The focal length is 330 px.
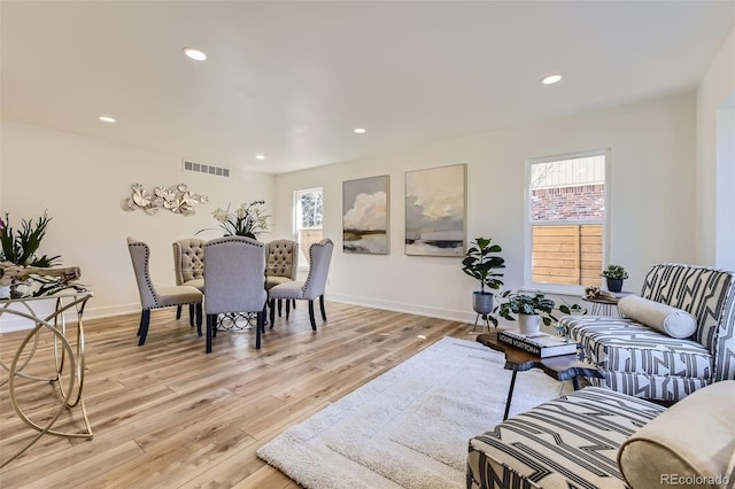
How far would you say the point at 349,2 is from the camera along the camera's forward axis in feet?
6.07

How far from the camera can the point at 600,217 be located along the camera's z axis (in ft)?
11.2

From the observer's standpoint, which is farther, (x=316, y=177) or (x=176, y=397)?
(x=316, y=177)

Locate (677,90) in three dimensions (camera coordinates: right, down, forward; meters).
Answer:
(2.77, -1.38, 2.93)

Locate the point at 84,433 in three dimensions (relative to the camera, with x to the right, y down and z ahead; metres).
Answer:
(-1.54, 1.03, 1.77)

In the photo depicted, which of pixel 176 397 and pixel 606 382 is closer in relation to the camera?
pixel 606 382

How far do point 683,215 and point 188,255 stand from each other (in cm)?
549

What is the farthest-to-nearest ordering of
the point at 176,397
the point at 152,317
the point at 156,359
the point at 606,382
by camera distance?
the point at 152,317
the point at 156,359
the point at 176,397
the point at 606,382

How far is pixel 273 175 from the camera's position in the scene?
6656 millimetres

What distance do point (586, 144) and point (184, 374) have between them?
4382 millimetres

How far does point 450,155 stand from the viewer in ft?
14.4

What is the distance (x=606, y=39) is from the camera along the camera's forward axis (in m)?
2.19

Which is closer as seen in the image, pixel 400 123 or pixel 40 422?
pixel 40 422

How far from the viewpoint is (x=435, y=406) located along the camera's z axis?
206 cm

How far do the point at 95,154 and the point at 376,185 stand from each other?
12.7 feet

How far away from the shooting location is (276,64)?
2.50 m

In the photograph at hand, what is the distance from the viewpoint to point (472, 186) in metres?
4.21

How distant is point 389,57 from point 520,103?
1570 mm

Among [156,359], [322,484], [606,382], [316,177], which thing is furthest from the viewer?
[316,177]

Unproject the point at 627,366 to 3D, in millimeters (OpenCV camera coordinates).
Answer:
(1438, 676, 1806)

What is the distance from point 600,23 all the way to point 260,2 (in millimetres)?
2062

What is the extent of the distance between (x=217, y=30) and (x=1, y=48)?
5.31 ft

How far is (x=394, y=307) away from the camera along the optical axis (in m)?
4.98
